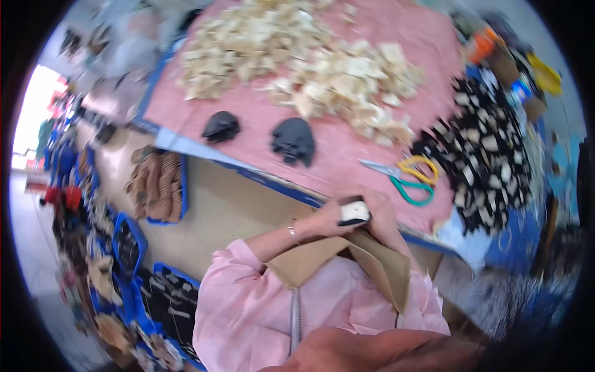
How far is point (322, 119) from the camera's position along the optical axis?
0.417 metres

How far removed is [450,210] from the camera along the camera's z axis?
0.348 m

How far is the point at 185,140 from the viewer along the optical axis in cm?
45.7

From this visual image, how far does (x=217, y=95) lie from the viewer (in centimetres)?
45.4

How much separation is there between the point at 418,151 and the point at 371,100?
0.160 metres

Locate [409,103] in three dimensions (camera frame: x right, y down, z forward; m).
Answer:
(0.267, -0.204, 0.382)

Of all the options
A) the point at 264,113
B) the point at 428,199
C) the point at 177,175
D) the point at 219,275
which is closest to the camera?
the point at 219,275

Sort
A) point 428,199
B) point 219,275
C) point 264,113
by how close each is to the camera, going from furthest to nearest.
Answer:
point 264,113 → point 428,199 → point 219,275

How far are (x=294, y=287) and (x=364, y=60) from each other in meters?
0.432

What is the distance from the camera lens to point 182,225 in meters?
1.139

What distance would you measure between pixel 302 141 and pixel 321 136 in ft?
0.190

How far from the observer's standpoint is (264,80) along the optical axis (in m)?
0.444

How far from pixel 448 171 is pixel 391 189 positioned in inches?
6.45

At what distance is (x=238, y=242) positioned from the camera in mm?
372

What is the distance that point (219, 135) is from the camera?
0.418 m

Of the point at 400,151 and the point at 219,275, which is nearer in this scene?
the point at 219,275

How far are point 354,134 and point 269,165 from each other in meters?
0.204

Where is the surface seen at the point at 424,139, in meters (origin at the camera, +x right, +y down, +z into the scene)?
(0.288, -0.110, 0.369)

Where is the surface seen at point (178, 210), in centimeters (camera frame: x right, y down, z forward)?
(-76.5, 15.2, 99.5)

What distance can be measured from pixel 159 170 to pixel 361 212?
1.119 metres

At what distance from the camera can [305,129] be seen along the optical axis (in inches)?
15.01

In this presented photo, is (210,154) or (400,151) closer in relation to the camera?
(400,151)
